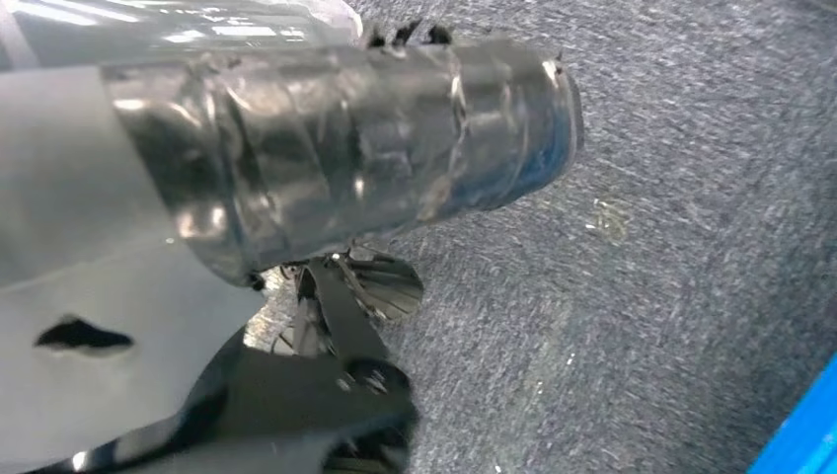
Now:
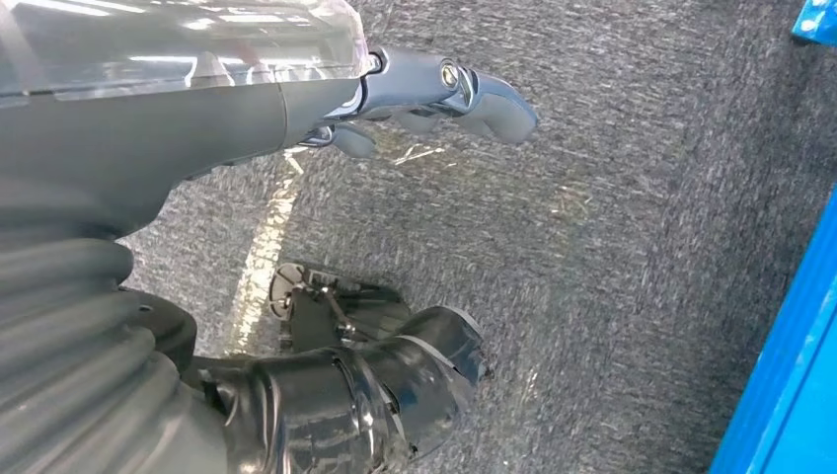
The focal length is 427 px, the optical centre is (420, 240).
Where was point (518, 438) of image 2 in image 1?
[515, 448]
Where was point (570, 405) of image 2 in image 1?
[573, 425]
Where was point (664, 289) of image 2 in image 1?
[694, 326]
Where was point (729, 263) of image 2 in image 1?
[773, 311]
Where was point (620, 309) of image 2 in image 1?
[642, 339]
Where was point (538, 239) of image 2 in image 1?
[568, 253]
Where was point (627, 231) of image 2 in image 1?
[664, 259]
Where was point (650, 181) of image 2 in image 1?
[700, 210]
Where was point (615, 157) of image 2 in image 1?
[665, 180]
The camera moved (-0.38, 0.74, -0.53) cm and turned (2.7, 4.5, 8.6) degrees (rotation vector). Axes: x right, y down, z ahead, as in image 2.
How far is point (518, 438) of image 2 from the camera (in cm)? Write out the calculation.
Match in image 1: (515, 448)
Lens distortion: small
Corrected for the turn = (515, 448) rotated by (-2.7, -4.5, -8.6) degrees = (514, 455)
Shift in y = 455 - 438 = 17 px
Pixels from centre = 455 - 240 = 215 px
Depth = (focal length * move down - pixels from centre * move ahead) / shift = (427 * 0.74 - 215 * (-0.53)) / 17 = (315.98 - (-113.95)) / 17 = 429.93 / 17 = 25.3 cm
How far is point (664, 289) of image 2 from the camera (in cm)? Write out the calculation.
Match in image 1: (694, 326)
Lens distortion: small
Corrected for the turn = (694, 326) rotated by (-2.7, -4.5, -8.6) degrees = (662, 304)
Shift in y = 304 - 289 = 15 px
Pixels from centre = 304 - 240 = 64 px
Depth = (focal length * move down - pixels from centre * move ahead) / shift = (427 * 0.74 - 64 * (-0.53)) / 15 = (315.98 - (-33.92)) / 15 = 349.9 / 15 = 23.3 cm
